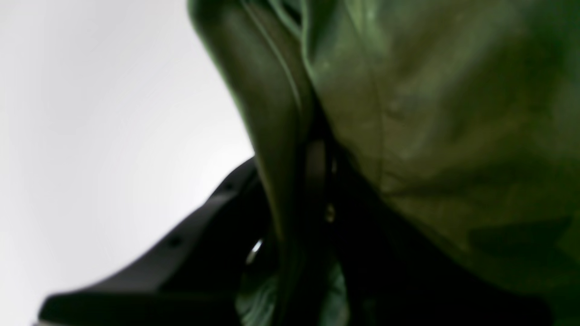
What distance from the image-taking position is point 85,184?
0.477 ft

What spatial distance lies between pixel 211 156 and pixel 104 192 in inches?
3.04

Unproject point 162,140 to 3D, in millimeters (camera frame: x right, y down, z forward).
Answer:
(-67, -13, 123)

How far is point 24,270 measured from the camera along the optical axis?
0.623 feet

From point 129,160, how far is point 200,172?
43 mm

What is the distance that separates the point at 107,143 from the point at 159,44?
0.06 metres

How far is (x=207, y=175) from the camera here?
0.12 meters

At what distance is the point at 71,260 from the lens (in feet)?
0.56

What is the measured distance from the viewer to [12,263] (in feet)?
0.63

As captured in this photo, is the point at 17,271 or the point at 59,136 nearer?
the point at 59,136

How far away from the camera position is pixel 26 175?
0.517 ft

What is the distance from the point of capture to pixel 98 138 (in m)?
0.13

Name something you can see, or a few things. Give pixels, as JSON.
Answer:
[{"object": "t-shirt", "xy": [431, 112]}]

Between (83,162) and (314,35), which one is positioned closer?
(314,35)

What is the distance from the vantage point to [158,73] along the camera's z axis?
0.374 ft

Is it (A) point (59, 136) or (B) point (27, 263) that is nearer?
(A) point (59, 136)

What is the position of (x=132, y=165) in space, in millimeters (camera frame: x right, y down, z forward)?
(-88, 0, 133)

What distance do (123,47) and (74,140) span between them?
65mm
